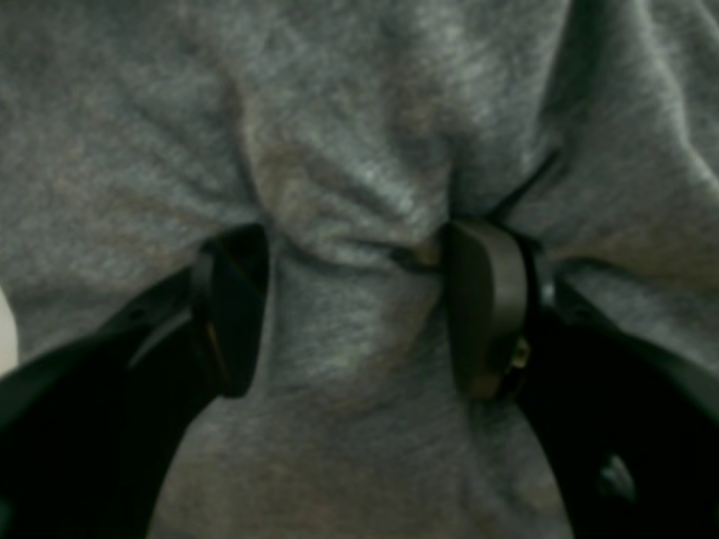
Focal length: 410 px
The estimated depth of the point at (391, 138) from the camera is 10 centimeters.
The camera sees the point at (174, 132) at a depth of 11 centimeters.
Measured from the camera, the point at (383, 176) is 10 centimeters away.
